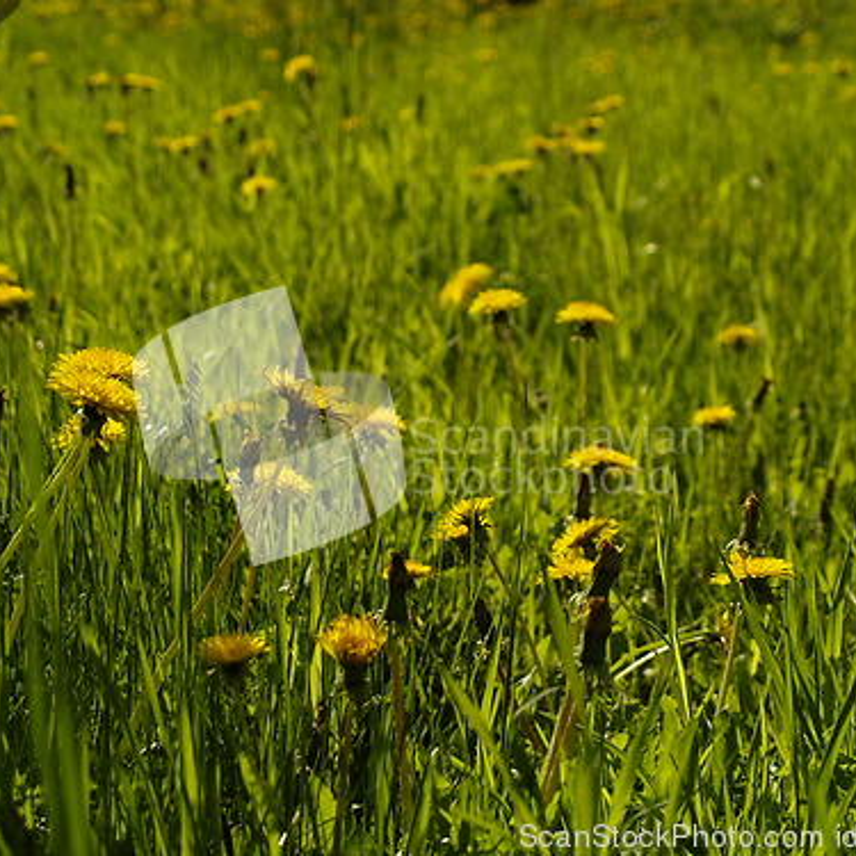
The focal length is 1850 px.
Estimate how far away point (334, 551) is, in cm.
96.7
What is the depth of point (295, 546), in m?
1.000
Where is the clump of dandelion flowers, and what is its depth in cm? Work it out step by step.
Location: (97, 382)
Edges: (55, 364), (135, 400)
Size in pixels = √((135 − 55)² + (400 − 364)²) = 88 px
True size ≈ 4.0 cm
Depth = focal length × true size ÷ size in pixels = 1850 × 4.0 ÷ 88 = 84.1 cm
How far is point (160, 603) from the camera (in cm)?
88.6
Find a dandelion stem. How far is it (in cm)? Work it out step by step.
Location: (192, 617)
Edges: (119, 752), (243, 528)
Size in pixels = √((243 − 119)² + (752 − 528)²) = 256 px
True size ≈ 11.6 cm
Depth = focal length × true size ÷ size in pixels = 1850 × 11.6 ÷ 256 = 83.8 cm
